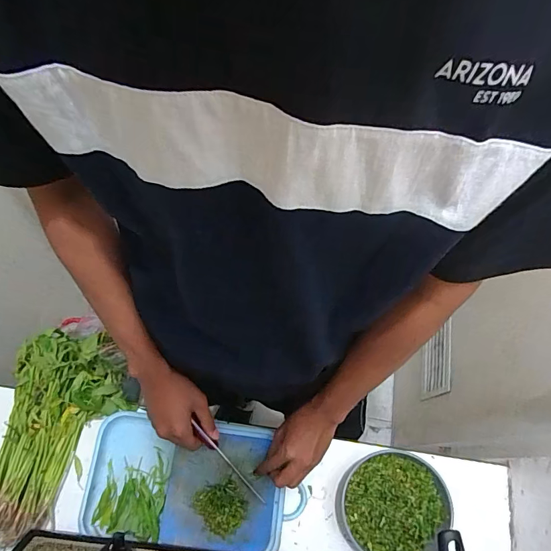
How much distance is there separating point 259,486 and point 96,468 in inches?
10.11

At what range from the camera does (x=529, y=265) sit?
351 millimetres

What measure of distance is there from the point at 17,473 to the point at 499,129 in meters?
0.702

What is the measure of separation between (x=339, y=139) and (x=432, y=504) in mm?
553

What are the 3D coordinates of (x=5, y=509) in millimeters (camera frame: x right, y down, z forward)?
(-392, 340, 511)

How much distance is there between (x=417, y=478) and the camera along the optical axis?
559 mm

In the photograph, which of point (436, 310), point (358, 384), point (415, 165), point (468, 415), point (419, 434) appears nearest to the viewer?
point (415, 165)

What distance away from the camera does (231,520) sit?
1.747 feet

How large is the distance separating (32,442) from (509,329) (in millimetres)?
956

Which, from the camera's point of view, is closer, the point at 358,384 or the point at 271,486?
the point at 358,384

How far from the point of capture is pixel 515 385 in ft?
2.671

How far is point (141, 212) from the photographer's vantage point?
0.333 metres

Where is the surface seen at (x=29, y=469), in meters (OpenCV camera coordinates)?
(-0.374, 0.297, 0.548)

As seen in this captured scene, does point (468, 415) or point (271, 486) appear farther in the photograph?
point (468, 415)

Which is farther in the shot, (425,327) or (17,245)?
(17,245)

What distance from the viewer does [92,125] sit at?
269 mm

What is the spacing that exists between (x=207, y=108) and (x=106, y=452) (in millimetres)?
564

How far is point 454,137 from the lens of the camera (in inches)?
8.82

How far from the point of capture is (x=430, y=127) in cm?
21.8

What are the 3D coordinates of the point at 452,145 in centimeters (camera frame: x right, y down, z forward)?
(9.2, -6.4, 22.8)

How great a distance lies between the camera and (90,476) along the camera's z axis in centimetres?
56.3

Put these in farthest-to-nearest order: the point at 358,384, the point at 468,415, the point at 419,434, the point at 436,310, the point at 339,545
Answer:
the point at 419,434, the point at 468,415, the point at 339,545, the point at 358,384, the point at 436,310

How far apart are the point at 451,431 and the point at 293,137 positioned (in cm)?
99.0
